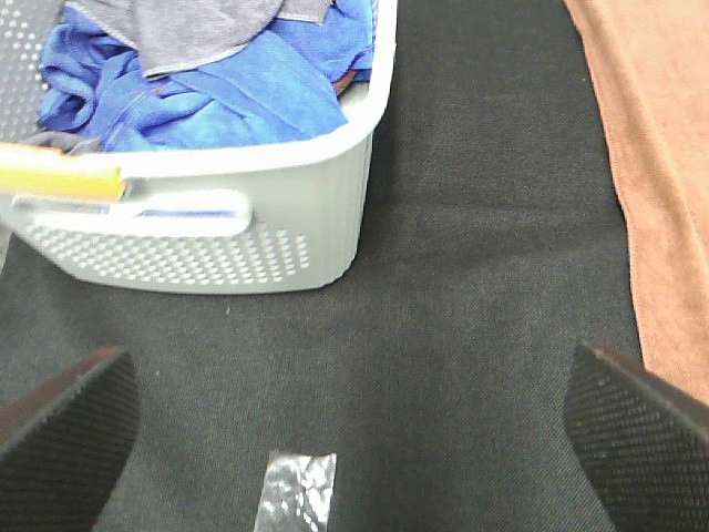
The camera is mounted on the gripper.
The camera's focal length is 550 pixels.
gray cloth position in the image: (189, 27)
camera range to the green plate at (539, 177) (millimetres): Not visible
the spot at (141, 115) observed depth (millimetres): 408
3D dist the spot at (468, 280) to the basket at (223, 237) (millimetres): 198
